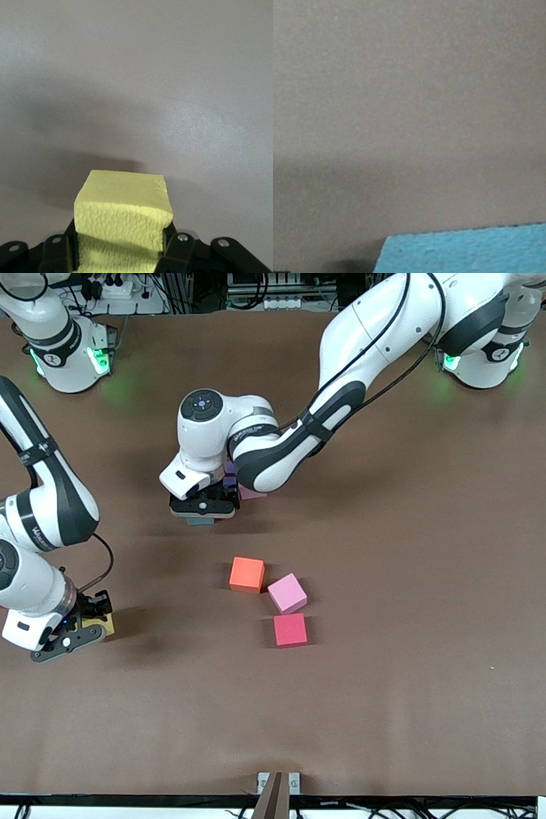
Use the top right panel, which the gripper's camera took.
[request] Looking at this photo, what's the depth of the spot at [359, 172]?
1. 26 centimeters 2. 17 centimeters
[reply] 2
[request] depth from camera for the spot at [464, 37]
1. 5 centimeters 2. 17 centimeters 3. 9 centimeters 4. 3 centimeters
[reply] 2
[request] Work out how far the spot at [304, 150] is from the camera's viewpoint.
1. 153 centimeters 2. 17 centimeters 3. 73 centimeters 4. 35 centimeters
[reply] 2
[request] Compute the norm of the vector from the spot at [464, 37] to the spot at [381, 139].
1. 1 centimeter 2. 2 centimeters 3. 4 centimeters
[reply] 3
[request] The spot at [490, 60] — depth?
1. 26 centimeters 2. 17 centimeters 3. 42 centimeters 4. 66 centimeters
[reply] 2
